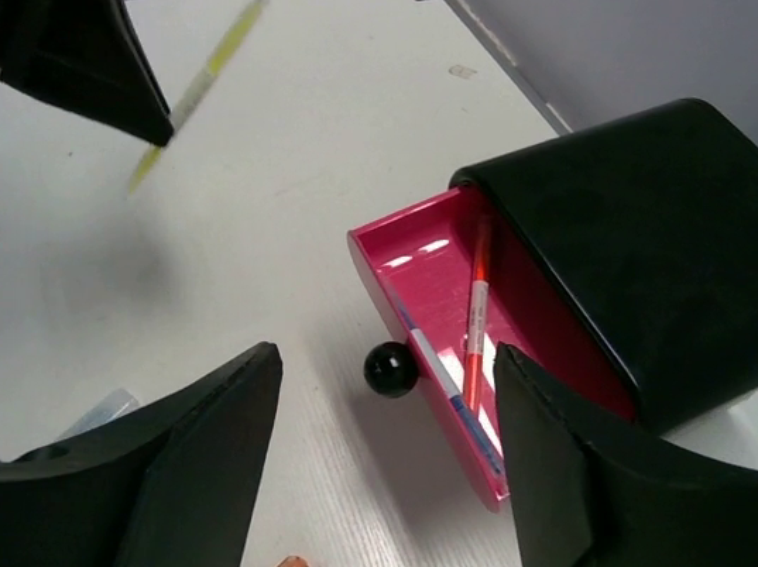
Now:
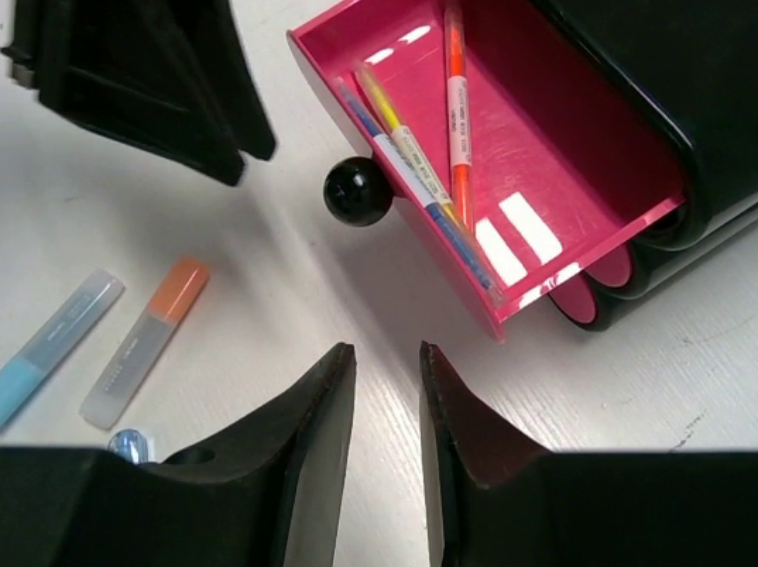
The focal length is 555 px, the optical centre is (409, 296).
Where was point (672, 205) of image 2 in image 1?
hidden
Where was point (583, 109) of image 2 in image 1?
[561, 337]
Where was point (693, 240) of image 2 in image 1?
hidden
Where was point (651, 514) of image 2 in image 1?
on the gripper
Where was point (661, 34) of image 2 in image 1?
[622, 294]
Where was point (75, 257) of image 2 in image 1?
[101, 371]
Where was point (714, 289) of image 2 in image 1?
hidden
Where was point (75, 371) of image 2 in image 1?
hidden
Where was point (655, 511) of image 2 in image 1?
on the gripper
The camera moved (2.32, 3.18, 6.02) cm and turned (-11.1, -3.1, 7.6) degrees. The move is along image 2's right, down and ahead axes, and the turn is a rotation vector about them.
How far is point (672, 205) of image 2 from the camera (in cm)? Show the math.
In image 1: hidden, so can't triangulate
Depth ≈ 21.1 cm
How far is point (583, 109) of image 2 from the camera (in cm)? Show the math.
In image 1: (561, 337)
Lens distortion: small
Corrected for the turn = (561, 337) rotated by (11.1, 3.1, -7.6) degrees = (592, 206)
Shift in y = 206 - 109 = 97 px
Pixels from centre = 206 - 296 = -90 px
Depth = (focal length * move down - pixels from centre * move ahead) / shift = (555 * 3.18 - (-90) * 6.02) / 97 = (1764.9 - (-541.8)) / 97 = 2306.7 / 97 = 23.8 cm
